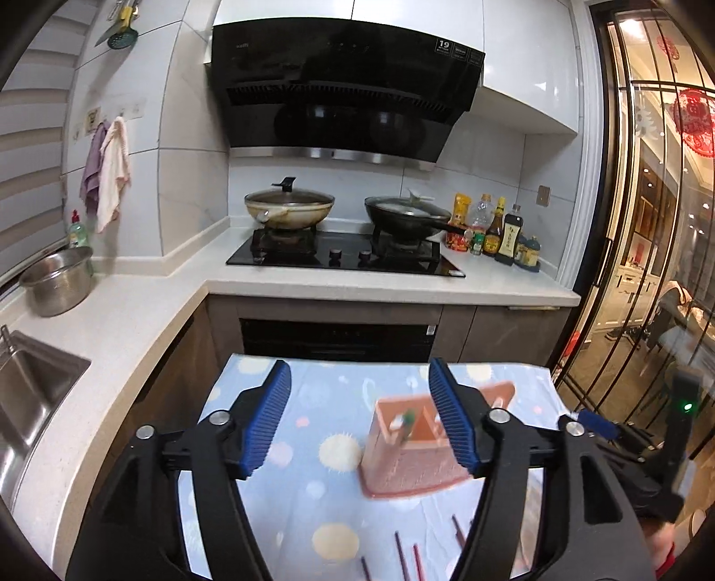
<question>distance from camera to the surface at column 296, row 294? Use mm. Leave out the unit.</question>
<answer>695</answer>
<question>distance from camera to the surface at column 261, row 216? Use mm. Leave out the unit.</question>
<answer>797</answer>
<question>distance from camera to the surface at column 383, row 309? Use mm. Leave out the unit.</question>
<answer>758</answer>
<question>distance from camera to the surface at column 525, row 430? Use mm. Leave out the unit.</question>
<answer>66</answer>
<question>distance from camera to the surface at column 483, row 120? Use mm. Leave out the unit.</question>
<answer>1054</answer>
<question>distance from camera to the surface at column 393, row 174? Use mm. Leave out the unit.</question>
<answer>1142</answer>
